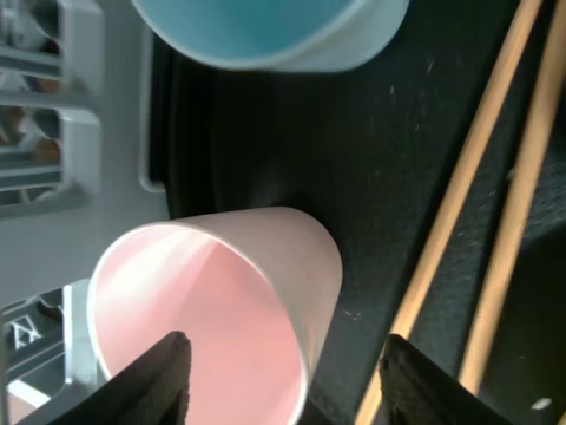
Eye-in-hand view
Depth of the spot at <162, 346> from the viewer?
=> Approx. 3.3 inches.
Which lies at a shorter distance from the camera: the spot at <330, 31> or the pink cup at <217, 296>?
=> The spot at <330, 31>.
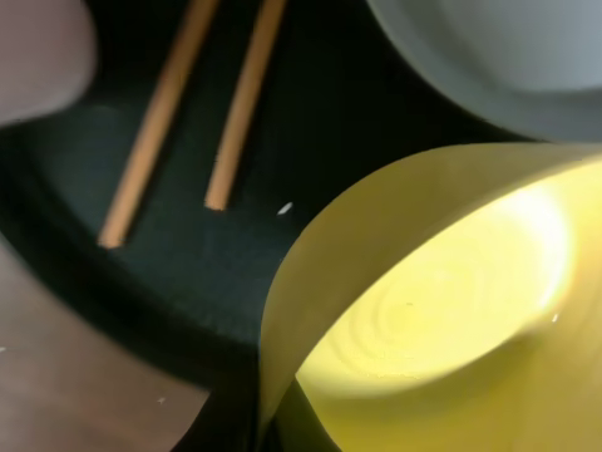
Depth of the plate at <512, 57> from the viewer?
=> Approx. 6.0 inches.
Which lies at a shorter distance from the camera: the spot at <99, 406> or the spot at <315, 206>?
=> The spot at <315, 206>.
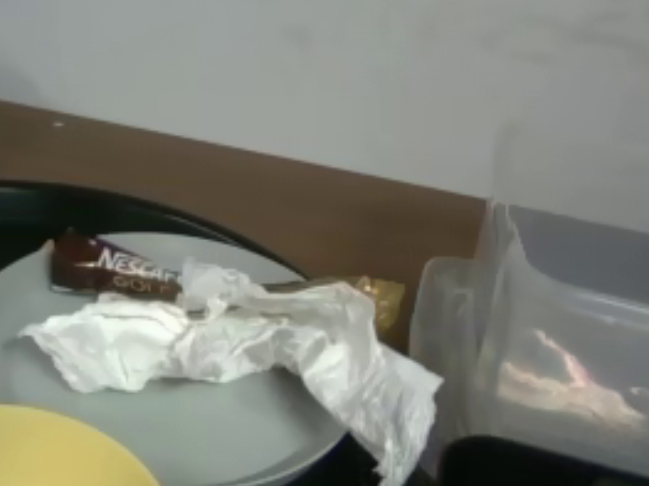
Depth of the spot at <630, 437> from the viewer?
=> Approx. 13.4 inches.
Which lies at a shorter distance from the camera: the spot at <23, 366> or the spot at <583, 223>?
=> The spot at <23, 366>.
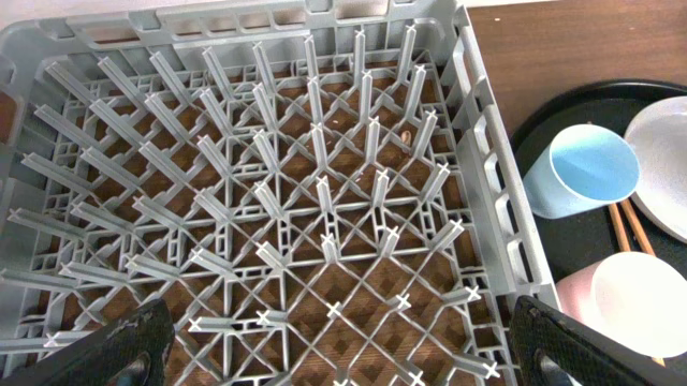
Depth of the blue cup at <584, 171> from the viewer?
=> Approx. 13.6 inches.
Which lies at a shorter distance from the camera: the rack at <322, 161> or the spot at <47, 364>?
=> The spot at <47, 364>.
